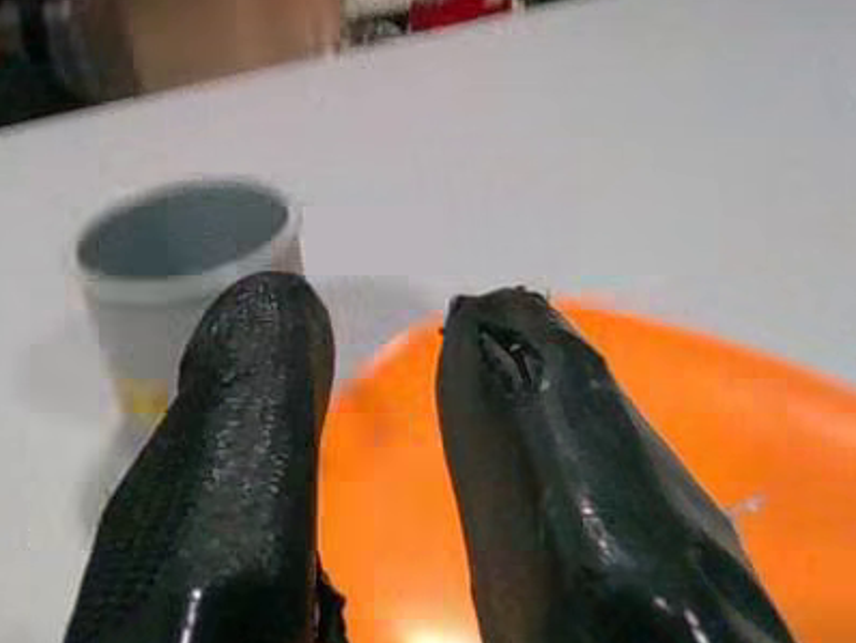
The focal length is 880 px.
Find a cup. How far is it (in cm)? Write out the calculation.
Pixel: (155, 261)
Edges: (101, 346), (257, 183)
Apparent span = sqrt((257 - 101)^2 + (346 - 183)^2) = 226 px
Physical span ≈ 8.1 cm
Distance from the camera = focal length * physical span / apparent span = 880 * 8.1 / 226 = 31.5 cm
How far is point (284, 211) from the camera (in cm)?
30.8
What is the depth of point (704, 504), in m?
0.065
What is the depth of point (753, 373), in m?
0.291
